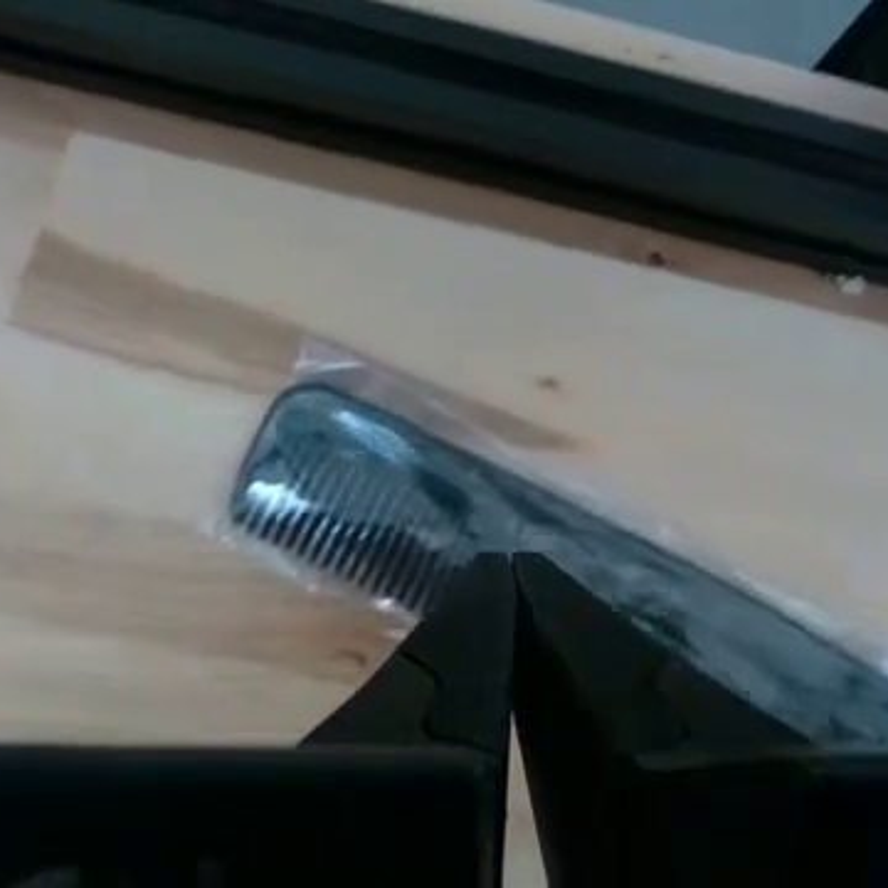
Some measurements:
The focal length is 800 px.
Using the gripper's own axes, the move from the fingertips to the black frame rail seen at 632,112 is 3 centimetres to the right, 6 centimetres up and 6 centimetres forward.
